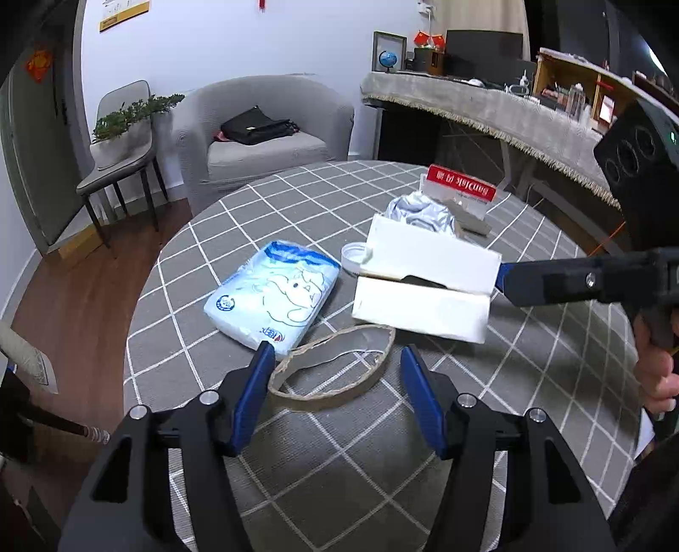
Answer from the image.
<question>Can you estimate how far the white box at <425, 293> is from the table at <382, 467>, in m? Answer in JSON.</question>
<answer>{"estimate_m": 0.09}</answer>
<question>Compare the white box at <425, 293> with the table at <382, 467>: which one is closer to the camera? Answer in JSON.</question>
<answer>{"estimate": "table"}</answer>
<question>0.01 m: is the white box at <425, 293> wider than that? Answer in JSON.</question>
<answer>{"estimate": true}</answer>
